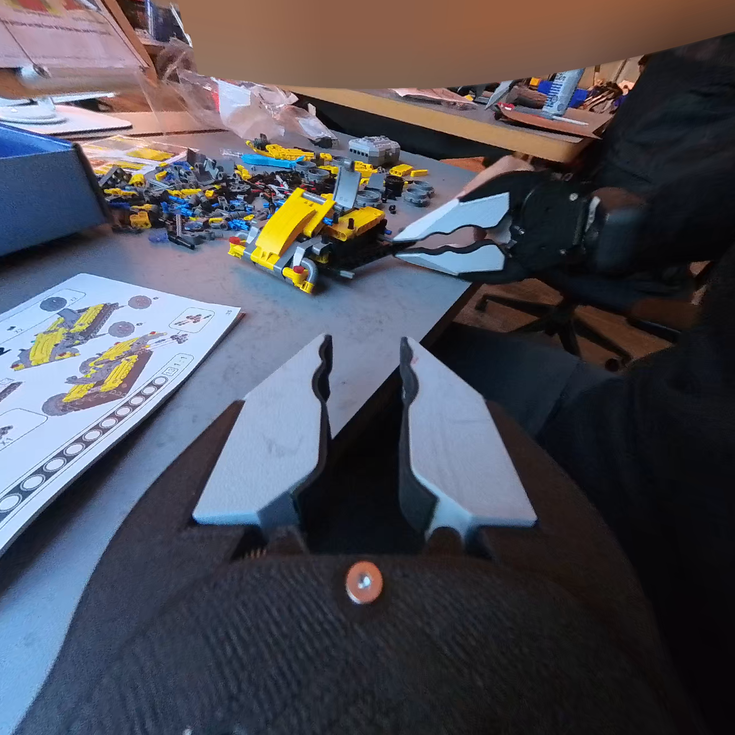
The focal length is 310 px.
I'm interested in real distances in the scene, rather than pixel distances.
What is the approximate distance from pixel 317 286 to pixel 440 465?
21.5cm

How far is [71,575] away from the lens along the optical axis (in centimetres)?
10.8

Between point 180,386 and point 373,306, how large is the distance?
0.482 ft

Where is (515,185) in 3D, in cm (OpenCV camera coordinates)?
(12.1, -14.9, 25.3)

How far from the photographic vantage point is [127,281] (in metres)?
0.228

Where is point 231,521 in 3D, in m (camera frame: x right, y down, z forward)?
(-0.028, 0.031, 0.063)

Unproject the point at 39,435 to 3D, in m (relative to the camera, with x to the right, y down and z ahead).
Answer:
(-0.140, 0.029, 0.132)

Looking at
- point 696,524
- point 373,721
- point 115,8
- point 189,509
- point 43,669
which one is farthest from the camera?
point 115,8

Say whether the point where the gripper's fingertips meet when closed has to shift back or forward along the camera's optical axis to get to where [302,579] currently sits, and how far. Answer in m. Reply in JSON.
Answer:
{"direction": "back", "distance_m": 0.102}

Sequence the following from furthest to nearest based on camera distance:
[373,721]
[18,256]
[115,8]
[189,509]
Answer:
[115,8] → [18,256] → [189,509] → [373,721]

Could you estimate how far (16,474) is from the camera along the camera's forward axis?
4.66 inches

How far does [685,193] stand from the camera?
292mm

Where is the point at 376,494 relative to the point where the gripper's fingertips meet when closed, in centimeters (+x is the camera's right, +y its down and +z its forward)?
(0.5, 7.9, 0.4)

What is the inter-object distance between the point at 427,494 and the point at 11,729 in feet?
0.434

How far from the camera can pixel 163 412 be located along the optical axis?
0.157m

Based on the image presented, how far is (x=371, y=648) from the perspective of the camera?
43 mm

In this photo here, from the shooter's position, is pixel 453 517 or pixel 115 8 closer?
pixel 453 517

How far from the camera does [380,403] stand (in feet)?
0.638

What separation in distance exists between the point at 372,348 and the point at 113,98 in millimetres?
648

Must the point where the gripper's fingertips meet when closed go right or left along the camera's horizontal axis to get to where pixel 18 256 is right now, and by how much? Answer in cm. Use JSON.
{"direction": "left", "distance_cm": 26.1}

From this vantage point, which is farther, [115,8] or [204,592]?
[115,8]

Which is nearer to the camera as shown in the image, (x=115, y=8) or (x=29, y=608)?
(x=29, y=608)

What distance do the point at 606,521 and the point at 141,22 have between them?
14.534 ft

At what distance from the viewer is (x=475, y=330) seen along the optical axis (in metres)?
0.421

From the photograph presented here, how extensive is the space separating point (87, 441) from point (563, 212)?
0.350 meters

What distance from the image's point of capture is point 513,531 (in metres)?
0.061

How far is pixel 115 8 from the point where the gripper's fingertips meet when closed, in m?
0.755
